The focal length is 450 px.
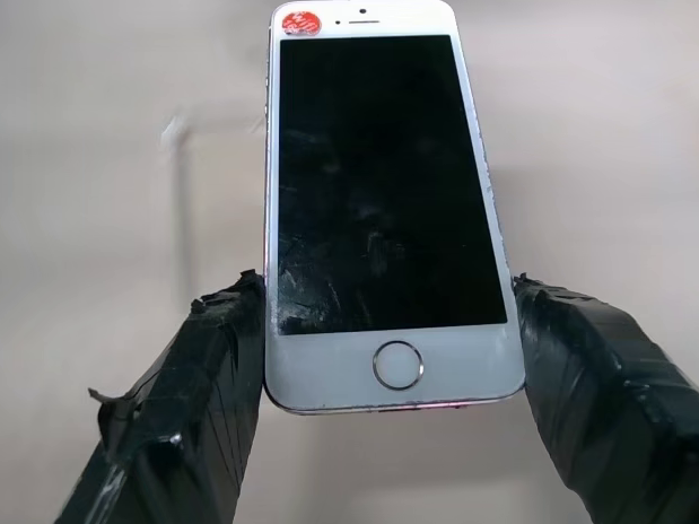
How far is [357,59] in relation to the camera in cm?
12.5

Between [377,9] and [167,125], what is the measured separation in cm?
10.0

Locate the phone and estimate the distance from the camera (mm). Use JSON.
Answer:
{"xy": [381, 191], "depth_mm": 108}

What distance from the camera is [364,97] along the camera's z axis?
0.392 ft

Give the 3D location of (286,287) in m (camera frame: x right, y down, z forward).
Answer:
(-0.014, 0.006, 0.098)

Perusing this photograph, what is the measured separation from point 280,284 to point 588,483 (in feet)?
0.218

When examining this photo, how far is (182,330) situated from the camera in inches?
2.94

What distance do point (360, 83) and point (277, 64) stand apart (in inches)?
0.95

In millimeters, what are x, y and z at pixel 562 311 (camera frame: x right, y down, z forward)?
(37, 9, 78)

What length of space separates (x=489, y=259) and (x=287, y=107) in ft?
0.213

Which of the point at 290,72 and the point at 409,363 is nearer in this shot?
the point at 409,363

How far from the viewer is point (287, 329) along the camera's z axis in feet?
0.310

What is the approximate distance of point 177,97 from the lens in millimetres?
189

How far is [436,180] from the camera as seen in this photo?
11.0 centimetres

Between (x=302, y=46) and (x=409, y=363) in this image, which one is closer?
(x=409, y=363)

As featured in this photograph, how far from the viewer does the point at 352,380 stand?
0.091 m

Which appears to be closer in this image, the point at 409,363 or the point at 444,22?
the point at 409,363

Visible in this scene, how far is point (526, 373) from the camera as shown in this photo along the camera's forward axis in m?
0.092
